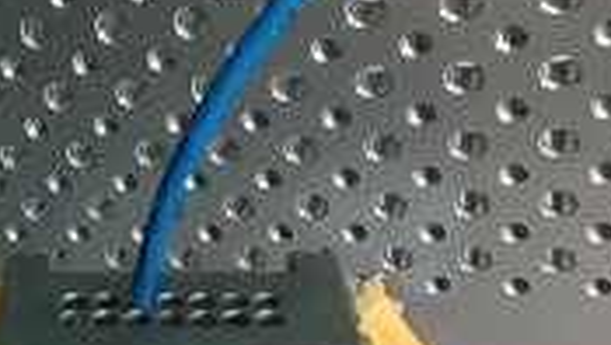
Work out how far the spot at pixel (525, 294) is from the camera's viewpoint. (Unit: cm) Reply in plain English.
The spot at pixel (525, 294) is at a depth of 29.9cm.
How far off is the spot at pixel (281, 155) from the spot at pixel (525, 294)? (Unit: cm) Reply in plain English.
Straight-line distance, the spot at pixel (525, 294) to the spot at pixel (281, 155): 8.0cm.
What's the camera's distance to the spot at pixel (120, 81)? (Unit: cm) Reply in plain English.
The z-distance from the camera to the spot at pixel (120, 81) is 26.4cm.
What's the camera depth reading for the spot at pixel (403, 29)? (Unit: cm) Reply in plain English.
The distance from the camera to the spot at pixel (403, 29) is 24.4cm.
Not the pixel distance, the real one: how far is the spot at pixel (120, 81) from the spot at pixel (508, 189)? (Unit: cm) Reply in plain English.
The direct distance between the spot at pixel (120, 81) and the spot at pixel (508, 189) works out to 10.1cm.
Report the point-to-point distance between the spot at pixel (71, 182) and the spot at pixel (354, 134). (Unit: cm) Reply in plain English.
The vector from the spot at pixel (71, 182) to the spot at pixel (354, 134) has a length of 8.2cm.
From this vantage point, how far off is the spot at pixel (508, 189)? (Unit: cm) Reply in plain English.
The range from the camera to the spot at pixel (508, 189) is 27.4cm.
